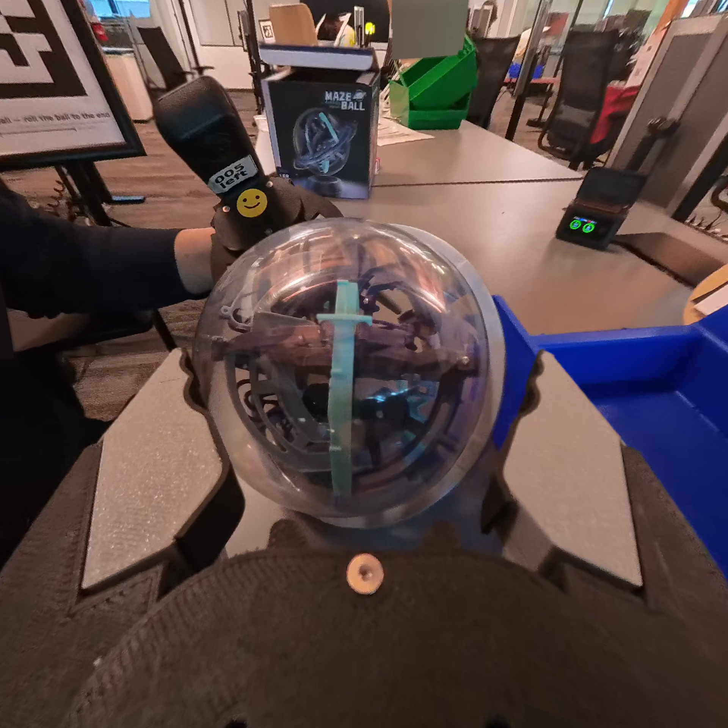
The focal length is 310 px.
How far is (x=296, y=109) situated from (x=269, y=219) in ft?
1.27

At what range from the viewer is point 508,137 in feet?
9.83

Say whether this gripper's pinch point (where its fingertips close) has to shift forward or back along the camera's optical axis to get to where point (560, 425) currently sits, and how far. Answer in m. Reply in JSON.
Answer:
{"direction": "back", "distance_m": 0.068}

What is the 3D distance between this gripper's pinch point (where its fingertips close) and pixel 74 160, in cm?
74.7

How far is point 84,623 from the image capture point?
47 mm

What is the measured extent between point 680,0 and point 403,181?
6.76 m

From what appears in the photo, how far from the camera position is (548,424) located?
85 mm

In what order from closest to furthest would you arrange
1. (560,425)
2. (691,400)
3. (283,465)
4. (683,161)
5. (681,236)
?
(560,425), (283,465), (691,400), (681,236), (683,161)

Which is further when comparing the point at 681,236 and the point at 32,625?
the point at 681,236

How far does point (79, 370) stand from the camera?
1256 millimetres

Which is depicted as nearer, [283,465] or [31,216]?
[283,465]

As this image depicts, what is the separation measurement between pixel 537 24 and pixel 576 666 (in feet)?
7.10

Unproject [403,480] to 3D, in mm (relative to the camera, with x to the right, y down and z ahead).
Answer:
(15, 46, 120)

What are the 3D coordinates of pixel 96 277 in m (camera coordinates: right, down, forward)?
(-0.295, -0.096, 0.337)

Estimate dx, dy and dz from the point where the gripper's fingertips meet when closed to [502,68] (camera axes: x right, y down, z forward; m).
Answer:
(0.781, -1.645, 1.564)

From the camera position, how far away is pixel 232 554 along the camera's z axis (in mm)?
182

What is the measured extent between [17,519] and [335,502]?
27.3 cm

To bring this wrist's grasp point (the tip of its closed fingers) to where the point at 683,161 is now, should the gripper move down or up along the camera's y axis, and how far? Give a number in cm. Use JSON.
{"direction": "up", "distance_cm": 39.1}

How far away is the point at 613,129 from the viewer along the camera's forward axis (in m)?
2.10

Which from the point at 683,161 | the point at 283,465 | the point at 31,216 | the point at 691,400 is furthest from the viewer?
the point at 683,161

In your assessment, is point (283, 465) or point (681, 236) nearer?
point (283, 465)

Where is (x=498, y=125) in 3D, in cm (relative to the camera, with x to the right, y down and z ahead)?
(178.2, -316.9, 406.1)

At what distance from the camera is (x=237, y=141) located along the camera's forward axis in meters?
0.20

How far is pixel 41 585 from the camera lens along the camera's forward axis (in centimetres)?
5.1

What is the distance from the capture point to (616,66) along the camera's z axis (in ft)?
7.54

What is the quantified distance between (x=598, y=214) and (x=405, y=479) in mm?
526

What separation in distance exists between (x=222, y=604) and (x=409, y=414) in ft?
0.27
